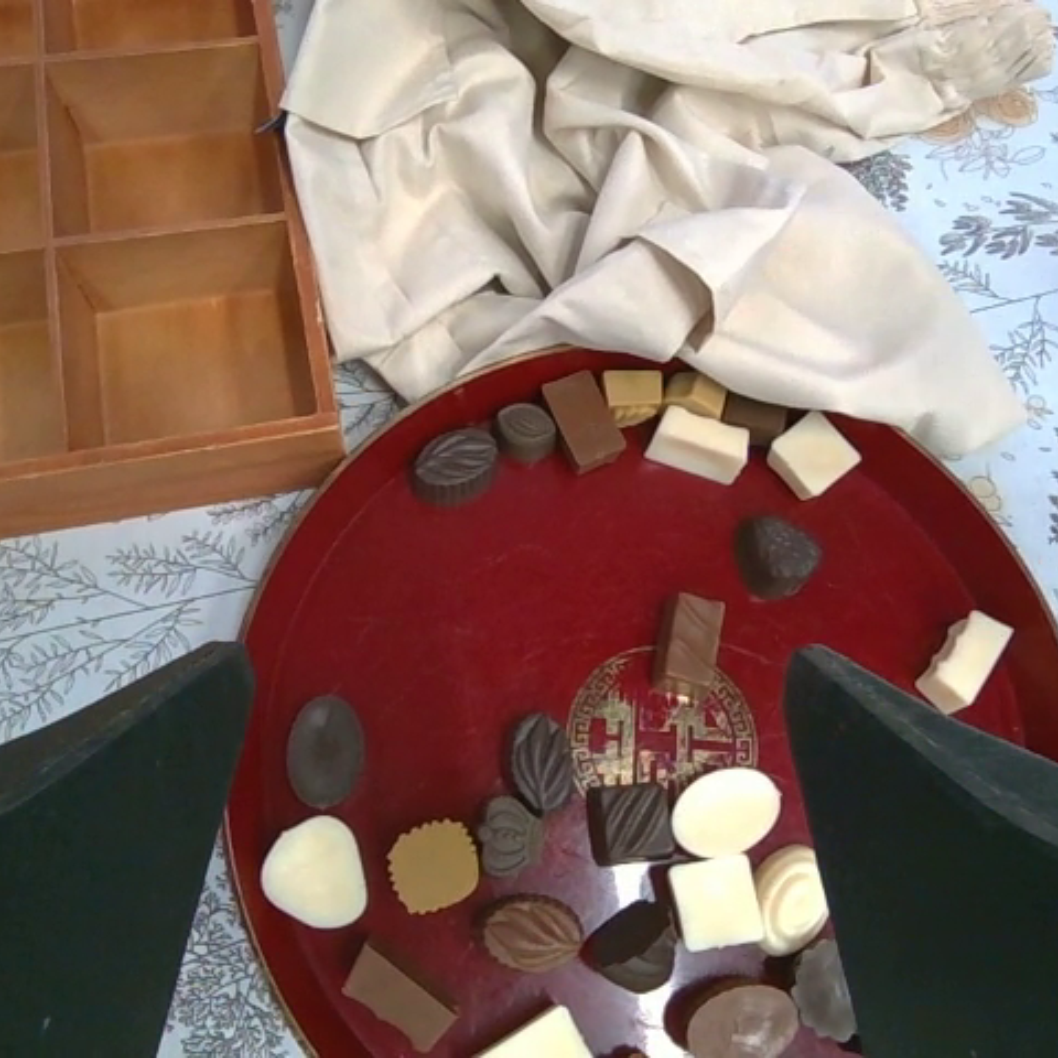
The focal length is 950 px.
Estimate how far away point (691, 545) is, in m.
0.363
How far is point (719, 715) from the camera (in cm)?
34.3
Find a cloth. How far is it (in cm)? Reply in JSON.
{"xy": [569, 177], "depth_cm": 39.2}
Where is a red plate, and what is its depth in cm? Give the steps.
Pixel: (466, 616)
Endpoints: (254, 934), (935, 463)
Apparent size = √((935 - 254)² + (934 - 463)²) = 828 px
True size ≈ 29.5 cm
Depth = focal length · true size / apparent size = 950 · 29.5 / 828 = 33.8 cm
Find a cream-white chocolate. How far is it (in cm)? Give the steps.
Pixel: (816, 457)
Endpoints: (786, 480), (838, 433)
Apparent size = √((838 - 786)² + (480 - 433)²) = 70 px
True size ≈ 2.8 cm
Depth = focal length · true size / apparent size = 950 · 2.8 / 70 = 38.0 cm
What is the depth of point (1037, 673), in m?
0.350
